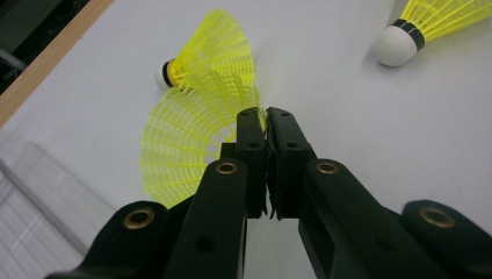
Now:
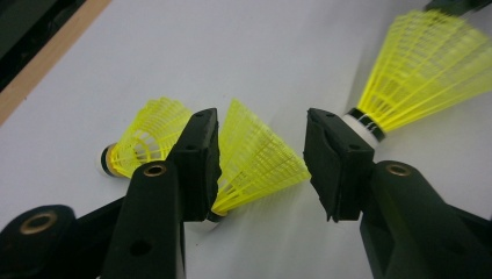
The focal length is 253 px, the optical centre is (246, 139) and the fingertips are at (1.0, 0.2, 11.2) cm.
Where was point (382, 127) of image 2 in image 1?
[423, 33]
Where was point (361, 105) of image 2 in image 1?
[404, 15]
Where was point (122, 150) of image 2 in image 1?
[180, 66]
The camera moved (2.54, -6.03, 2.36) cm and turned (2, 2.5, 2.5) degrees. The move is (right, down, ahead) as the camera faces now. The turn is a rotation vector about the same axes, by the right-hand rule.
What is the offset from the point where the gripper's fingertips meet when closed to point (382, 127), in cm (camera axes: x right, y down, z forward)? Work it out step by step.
Match in image 1: (423, 33)
Lens distortion: small
Without the rotation = (423, 33) rotated by (-2, -2.5, -2.5) degrees = (400, 39)
Disparity in y = 39 - 127 = -88 px
Pixels from centre = 39 - 139 = -100 px
Depth = (focal length × move down - pixels from centre × move ahead) / disparity = (253 × (-6.03) - (-100) × 2.36) / (-88) = (-1525.59 - (-236)) / (-88) = -1289.59 / (-88) = 14.7 cm
Right of the camera = (x - centre x) × depth / focal length = (382 - 246) × 14.7 / 253 = 7.9 cm
Down from the camera = (y - centre y) × depth / focal length = (127 - 139) × 14.7 / 253 = -0.7 cm
Offset = (right, down, depth) - fingertips = (7.9, -0.7, 14.7) - (1.0, 0.2, 11.2) = (6.9, -0.9, 3.5) cm
Between the fingers? no
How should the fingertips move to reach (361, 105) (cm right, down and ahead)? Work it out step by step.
Match in image 1: (404, 15)
Lens distortion: small
Without the rotation = (404, 15) rotated by (-2, -2.5, -2.5) degrees = (382, 22)
Disparity in y = 22 - 105 = -83 px
Pixels from centre = 22 - 139 = -117 px
Depth = (focal length × move down - pixels from centre × move ahead) / disparity = (253 × (-6.03) - (-117) × 2.36) / (-83) = (-1525.59 - (-276.12)) / (-83) = -1249.47 / (-83) = 15.1 cm
Right of the camera = (x - centre x) × depth / focal length = (361 - 246) × 15.1 / 253 = 6.9 cm
Down from the camera = (y - centre y) × depth / focal length = (105 - 139) × 15.1 / 253 = -2.0 cm
Offset = (right, down, depth) - fingertips = (6.9, -2.0, 15.1) - (1.0, 0.2, 11.2) = (5.9, -2.2, 3.9) cm
Between the fingers? no
